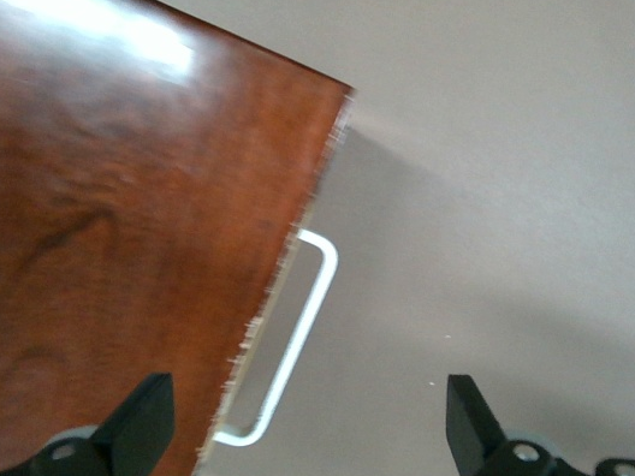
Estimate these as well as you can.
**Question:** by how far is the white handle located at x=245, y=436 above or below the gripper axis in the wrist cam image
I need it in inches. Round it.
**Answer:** Down by 8 inches

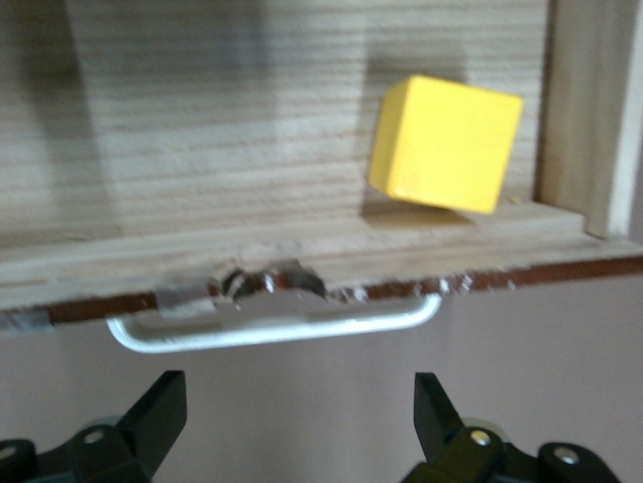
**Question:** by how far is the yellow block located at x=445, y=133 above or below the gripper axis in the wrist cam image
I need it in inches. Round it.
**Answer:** Up by 4 inches

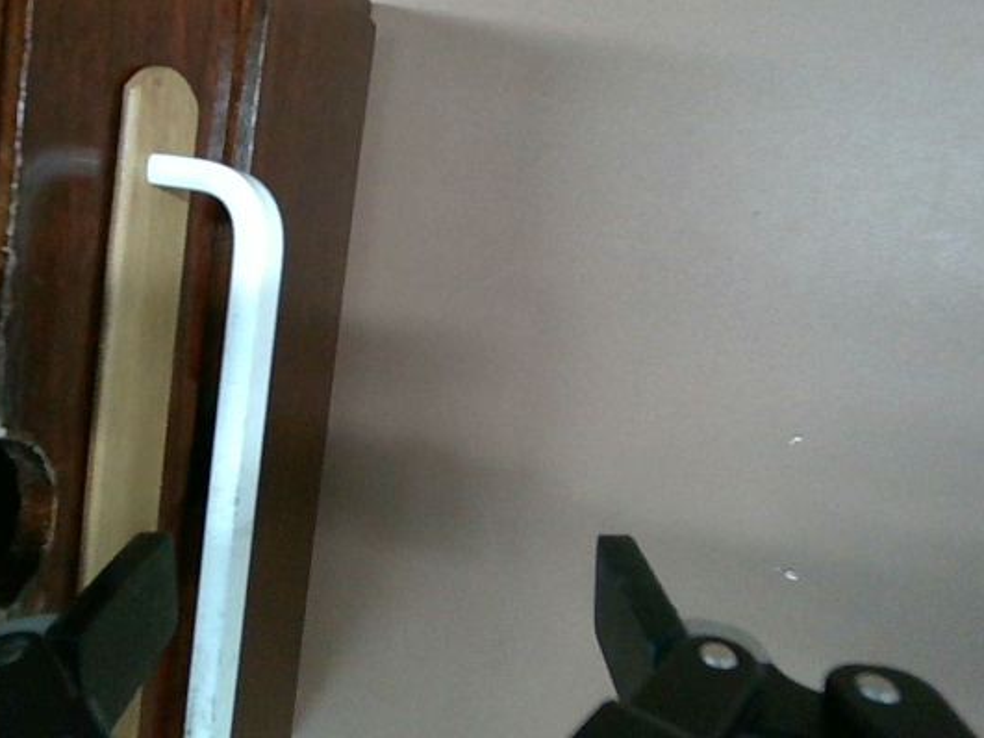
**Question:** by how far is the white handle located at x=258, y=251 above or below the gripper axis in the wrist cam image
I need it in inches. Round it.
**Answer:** Up by 3 inches

